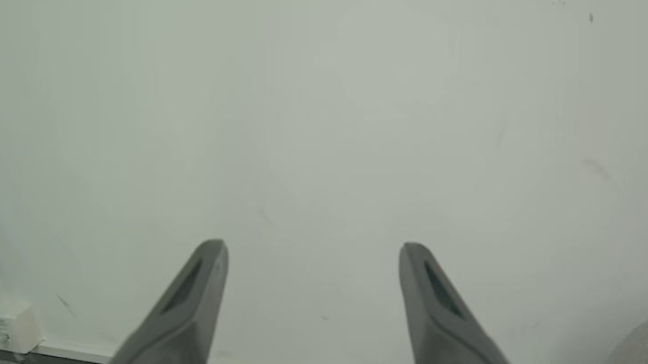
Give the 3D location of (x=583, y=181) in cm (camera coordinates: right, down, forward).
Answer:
(30.1, 0.0, 50.9)

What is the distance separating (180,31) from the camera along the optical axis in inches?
23.54

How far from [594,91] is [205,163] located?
502 mm

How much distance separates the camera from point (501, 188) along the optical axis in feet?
1.766

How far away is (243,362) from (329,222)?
33.1 cm

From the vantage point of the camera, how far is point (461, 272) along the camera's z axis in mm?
583

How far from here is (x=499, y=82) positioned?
50.6 cm

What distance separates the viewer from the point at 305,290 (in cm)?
66.5

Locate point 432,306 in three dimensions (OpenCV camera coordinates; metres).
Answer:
(0.022, 0.025, 0.086)

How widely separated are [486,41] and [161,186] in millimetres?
499

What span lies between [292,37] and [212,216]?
291 mm

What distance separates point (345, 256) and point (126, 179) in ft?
1.226

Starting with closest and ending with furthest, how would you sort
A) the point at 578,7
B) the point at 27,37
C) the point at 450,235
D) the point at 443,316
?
the point at 443,316
the point at 578,7
the point at 450,235
the point at 27,37

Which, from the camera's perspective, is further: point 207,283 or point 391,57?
point 391,57

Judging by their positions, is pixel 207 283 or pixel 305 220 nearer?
pixel 207 283

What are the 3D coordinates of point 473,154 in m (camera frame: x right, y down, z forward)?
(0.180, -0.033, 0.536)

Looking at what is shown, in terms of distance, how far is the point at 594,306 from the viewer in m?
0.546

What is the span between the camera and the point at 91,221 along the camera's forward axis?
74.7cm

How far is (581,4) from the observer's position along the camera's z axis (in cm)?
46.2

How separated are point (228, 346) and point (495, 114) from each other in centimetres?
57.0

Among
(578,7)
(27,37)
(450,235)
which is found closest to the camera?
(578,7)

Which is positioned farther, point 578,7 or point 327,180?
point 327,180

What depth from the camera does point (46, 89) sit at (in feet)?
2.265
